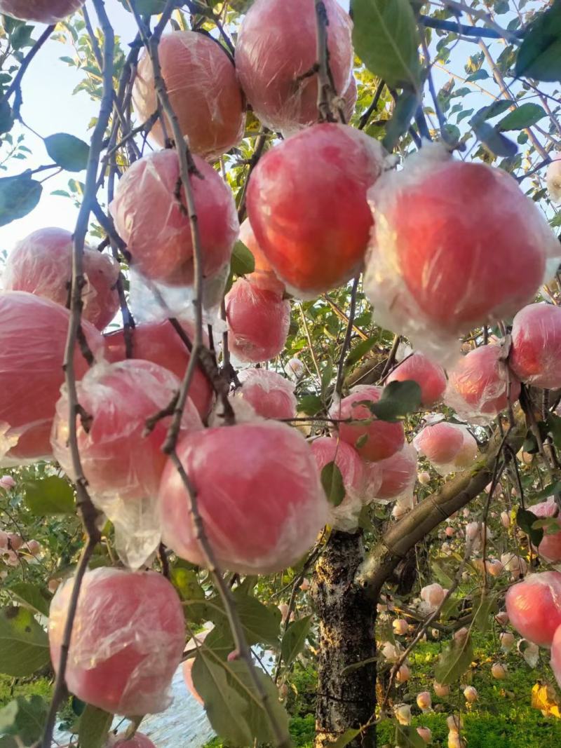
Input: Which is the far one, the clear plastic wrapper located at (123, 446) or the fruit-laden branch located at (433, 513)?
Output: the fruit-laden branch
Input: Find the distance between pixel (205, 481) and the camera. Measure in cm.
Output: 50.1 centimetres
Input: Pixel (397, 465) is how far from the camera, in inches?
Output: 43.6 inches
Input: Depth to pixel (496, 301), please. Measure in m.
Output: 0.511 metres
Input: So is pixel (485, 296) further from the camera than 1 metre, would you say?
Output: no
